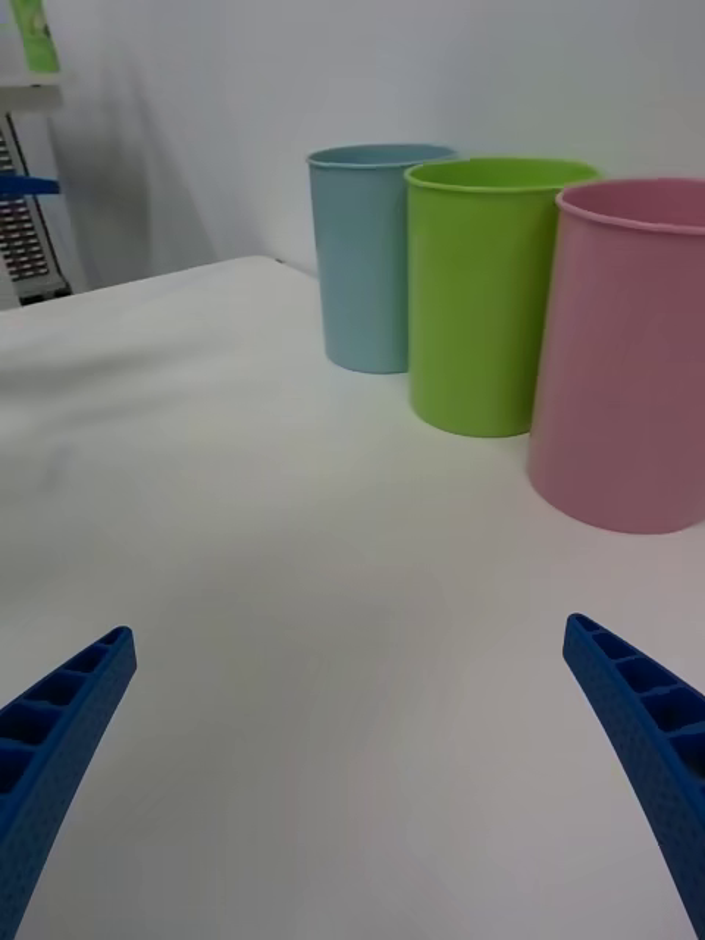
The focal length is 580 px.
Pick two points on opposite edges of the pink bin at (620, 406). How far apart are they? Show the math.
True span ≈ 26.3 cm
Edges: (616, 181), (616, 530)
Span in the image = 530 − 181 = 349 px
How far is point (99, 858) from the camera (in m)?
0.271
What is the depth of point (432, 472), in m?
0.513
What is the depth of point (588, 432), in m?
0.412
